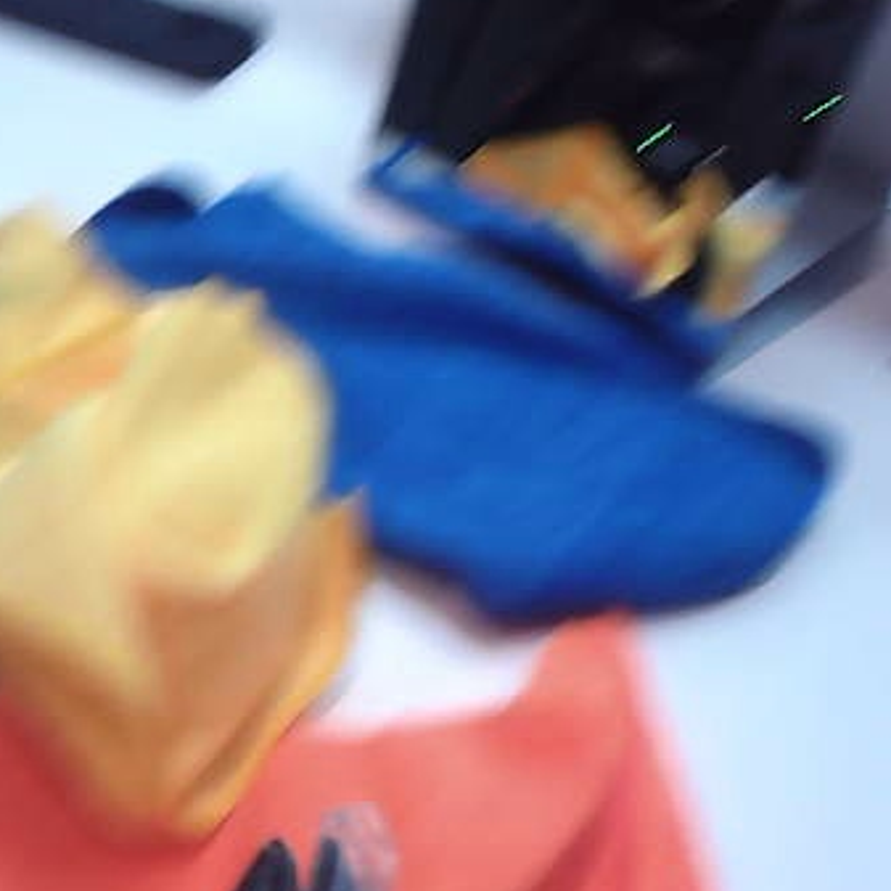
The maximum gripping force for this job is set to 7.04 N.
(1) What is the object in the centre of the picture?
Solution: A blue piece of fabric
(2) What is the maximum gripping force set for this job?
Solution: 7.04 N
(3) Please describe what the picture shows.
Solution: The picture is a blurred view of several crumpled, brightly coloured items that look like cloth on a pale surface, with a dark object behind them.
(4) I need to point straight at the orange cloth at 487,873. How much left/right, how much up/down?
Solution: Right: 0.022 metres / down: 0.162 metres
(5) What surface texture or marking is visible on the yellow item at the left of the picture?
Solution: Its surface is creased with soft folds.
